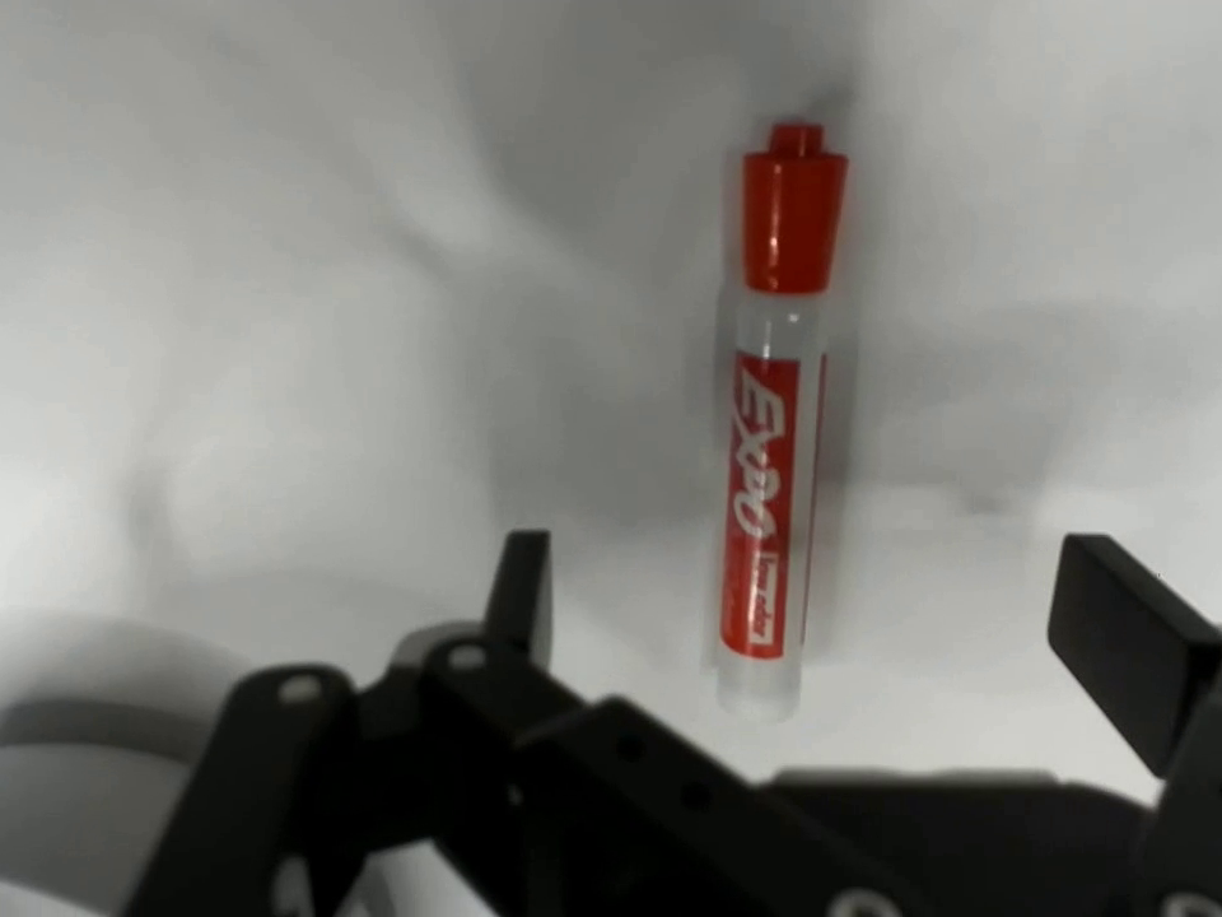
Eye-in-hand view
Query: the depth at the red marker located at (789, 173)?
1: 9.4 centimetres 2: 5.4 centimetres 3: 28.5 centimetres 4: 16.3 centimetres
Result: 4: 16.3 centimetres
Query: Find the distance between the red label located at (766, 377) and the red marker located at (789, 173).
1: 3.8 centimetres 2: 1.8 centimetres
Result: 1: 3.8 centimetres
Query: What does the red marker located at (789, 173) measure lengthwise?
1: 37.7 centimetres 2: 21.4 centimetres 3: 6.9 centimetres 4: 12.2 centimetres
Result: 4: 12.2 centimetres
Query: The red marker located at (789, 173): how wide?
Result: 1.8 centimetres
